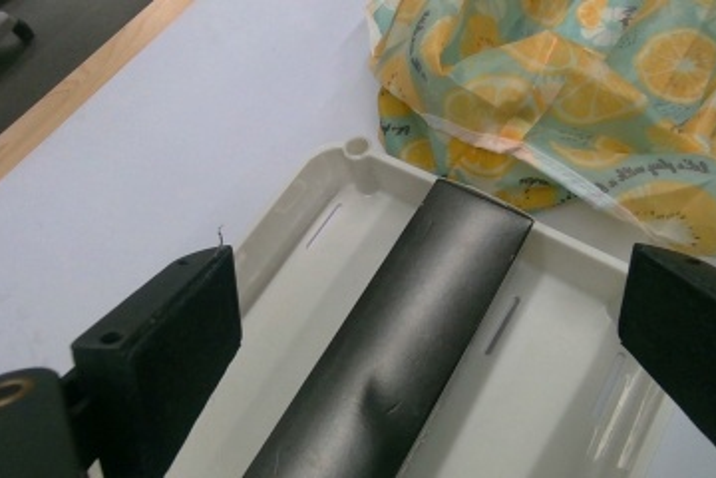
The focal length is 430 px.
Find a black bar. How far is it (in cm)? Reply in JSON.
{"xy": [408, 339], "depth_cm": 17.0}
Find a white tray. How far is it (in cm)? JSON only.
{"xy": [303, 224], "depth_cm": 26.1}
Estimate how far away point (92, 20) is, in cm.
144.1
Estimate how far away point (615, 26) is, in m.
0.30
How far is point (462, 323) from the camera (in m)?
0.17
